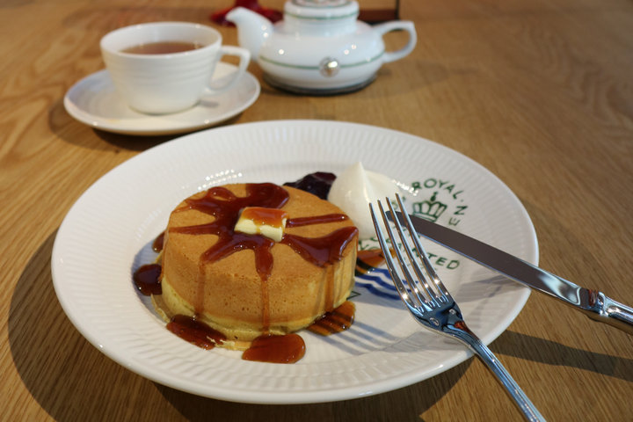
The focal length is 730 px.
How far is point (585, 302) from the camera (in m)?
0.342
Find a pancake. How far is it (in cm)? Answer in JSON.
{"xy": [256, 261], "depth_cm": 39.3}
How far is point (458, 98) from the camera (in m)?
0.667
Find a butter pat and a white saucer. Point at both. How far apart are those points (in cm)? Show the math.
Butter pat: at (262, 222), depth: about 40.3 cm
White saucer: at (127, 120), depth: about 57.5 cm
Gap in the image plane: about 14.1 cm
Depth gap = 57.5 - 40.3 = 17.2 cm
Straight-line distance = sqrt(gap in the image plane^2 + depth gap^2) = sqrt(14.1^2 + 17.2^2) = 22.2 cm
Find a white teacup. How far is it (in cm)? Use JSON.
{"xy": [168, 68], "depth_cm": 56.6}
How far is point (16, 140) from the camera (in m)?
0.575
